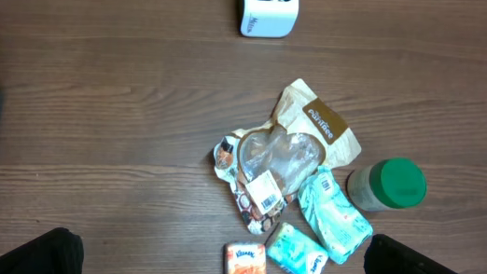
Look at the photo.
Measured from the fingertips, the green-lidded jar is 36.2 cm away.
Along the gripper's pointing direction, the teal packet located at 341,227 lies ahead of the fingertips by 25.4 cm.
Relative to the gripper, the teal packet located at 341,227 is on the right.
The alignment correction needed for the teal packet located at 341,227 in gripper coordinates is 16.8 cm to the right and 22.4 cm down.
